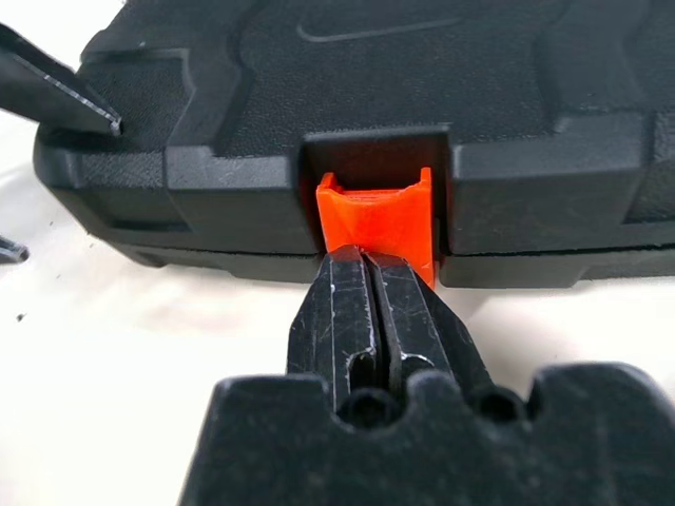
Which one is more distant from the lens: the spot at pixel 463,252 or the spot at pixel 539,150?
the spot at pixel 463,252
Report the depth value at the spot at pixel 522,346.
12.4 cm
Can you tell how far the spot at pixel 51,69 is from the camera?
11.4 cm
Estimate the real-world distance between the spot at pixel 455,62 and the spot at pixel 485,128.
2.5 cm
